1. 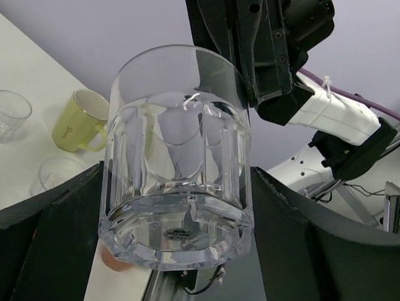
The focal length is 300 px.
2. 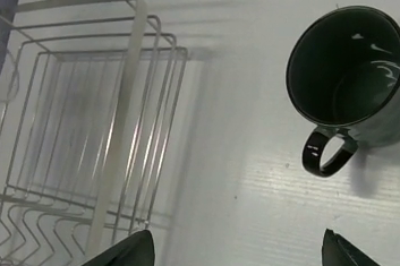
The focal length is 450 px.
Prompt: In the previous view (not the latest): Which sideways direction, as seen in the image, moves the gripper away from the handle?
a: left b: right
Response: b

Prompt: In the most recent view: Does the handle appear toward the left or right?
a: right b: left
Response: a

